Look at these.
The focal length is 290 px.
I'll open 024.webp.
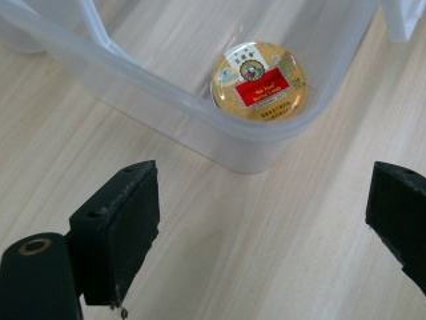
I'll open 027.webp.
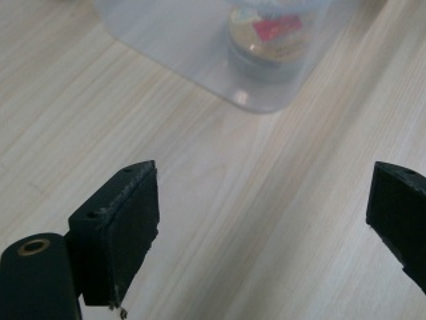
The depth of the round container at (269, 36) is 20.0 cm.
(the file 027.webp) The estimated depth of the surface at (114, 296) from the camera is 7.0 cm.
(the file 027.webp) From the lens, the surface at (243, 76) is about 21.8 cm away.
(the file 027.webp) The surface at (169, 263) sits 17.2 cm from the camera.
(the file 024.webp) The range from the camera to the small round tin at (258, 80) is 20.8 cm.
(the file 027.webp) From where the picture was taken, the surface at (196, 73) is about 22.2 cm away.
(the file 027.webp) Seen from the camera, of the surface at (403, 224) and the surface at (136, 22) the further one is the surface at (136, 22).
